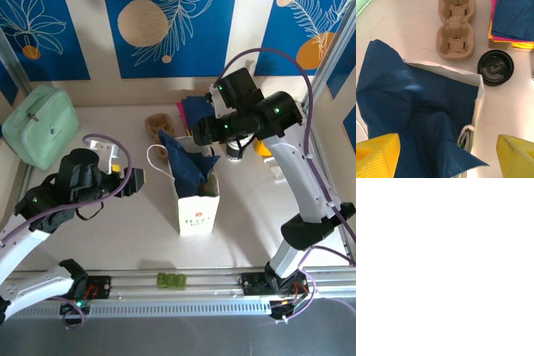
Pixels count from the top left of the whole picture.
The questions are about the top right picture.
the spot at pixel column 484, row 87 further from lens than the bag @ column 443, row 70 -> Yes
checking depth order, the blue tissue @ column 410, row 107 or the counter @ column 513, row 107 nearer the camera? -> blue tissue
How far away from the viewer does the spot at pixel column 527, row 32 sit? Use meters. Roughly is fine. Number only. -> 0.36
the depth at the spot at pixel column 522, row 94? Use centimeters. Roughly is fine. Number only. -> 40
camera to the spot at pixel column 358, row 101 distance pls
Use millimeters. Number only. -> 151
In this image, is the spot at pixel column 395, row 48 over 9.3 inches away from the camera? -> Yes
